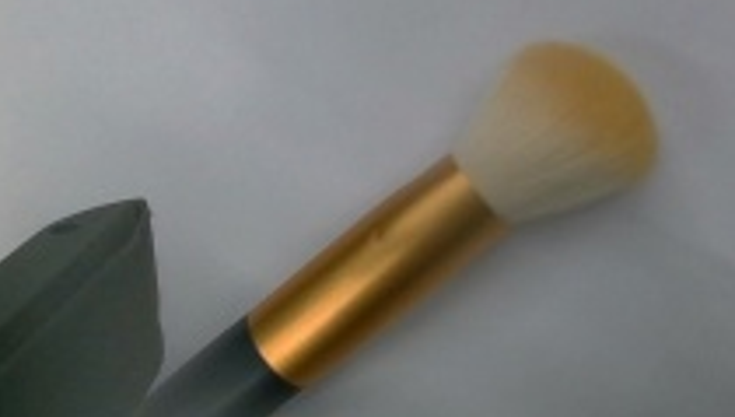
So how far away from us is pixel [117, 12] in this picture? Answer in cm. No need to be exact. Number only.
16
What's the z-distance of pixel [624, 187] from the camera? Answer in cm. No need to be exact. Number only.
12
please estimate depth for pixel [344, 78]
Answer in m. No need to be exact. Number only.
0.15
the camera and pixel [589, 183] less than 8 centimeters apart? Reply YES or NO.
NO
